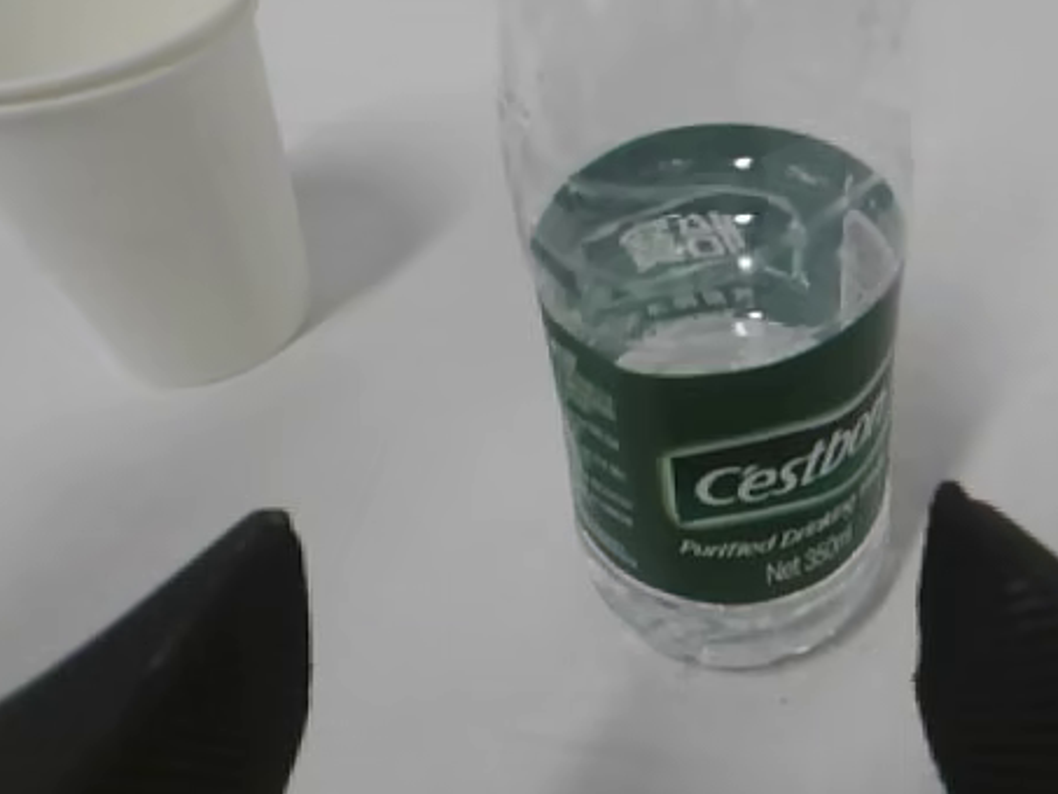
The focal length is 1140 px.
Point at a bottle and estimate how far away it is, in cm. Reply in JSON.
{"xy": [715, 288], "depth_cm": 14.5}
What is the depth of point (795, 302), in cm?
14.8
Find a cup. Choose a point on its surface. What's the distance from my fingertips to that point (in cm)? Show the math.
Where the fingertips would meet: at (613, 581), depth ≈ 12.1 cm
Cup: at (108, 148), depth ≈ 22.7 cm
Forward = object depth - fingertip depth = 22.7 - 12.1 = 10.6 cm
Right of the fingertips ≈ -10.0 cm
Down from the fingertips ≈ -6.3 cm
Total distance = sqrt(forward^2 + right^2 + down^2) = sqrt(10.6^2 + (-10.0)^2 + (-6.3)^2) = 15.9 cm
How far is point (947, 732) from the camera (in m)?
0.112
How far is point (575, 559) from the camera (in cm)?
22.4
